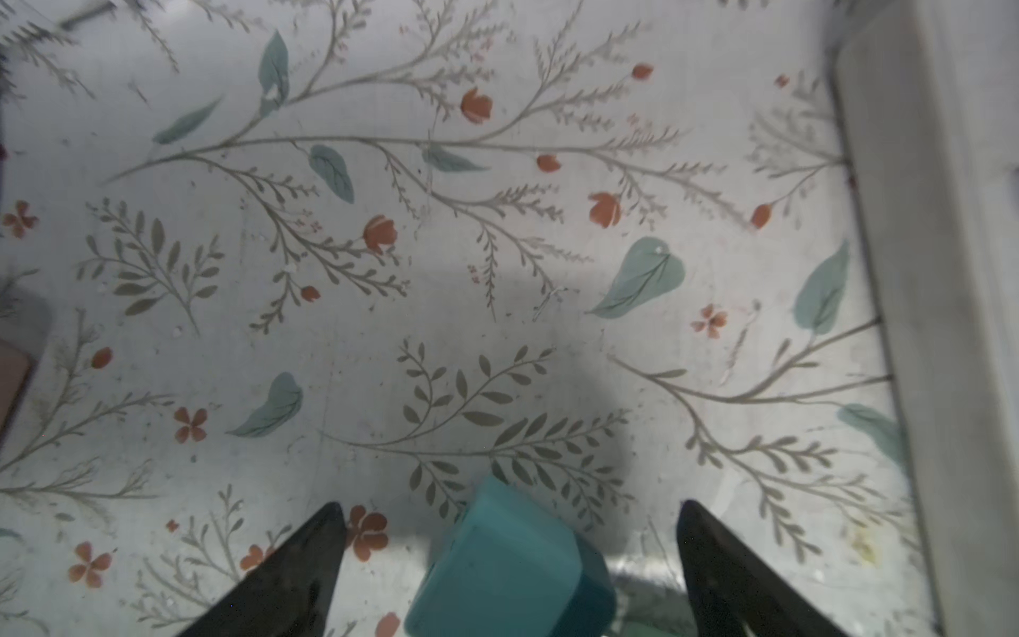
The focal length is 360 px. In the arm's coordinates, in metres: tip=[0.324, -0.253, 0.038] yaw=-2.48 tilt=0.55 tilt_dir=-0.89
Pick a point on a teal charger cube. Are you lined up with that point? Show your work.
Teal charger cube: at (518, 578)
Spot straight below the gripper: (507, 525)
Offset right in the image ≈ 0.003 m
Offset up in the image ≈ -0.011 m
Image right, in the arm's axes = (cos(yaw), sin(yaw)) = (cos(-2.48), sin(-2.48)) = (-0.789, -0.614)
Image up, in the arm's axes = (-sin(yaw), cos(yaw)) = (0.614, -0.789)
Move = offset right × image right + offset up × image up = 0.003 × (-0.789, -0.614) + (-0.011) × (0.614, -0.789) = (-0.009, 0.007) m
New position = tip + move = (0.324, -0.253) + (-0.009, 0.007) = (0.315, -0.246) m
Distance to move = √((-0.009)² + 0.007²) = 0.011 m
Lined up (within 0.02 m)? 0.011 < 0.02, so yes
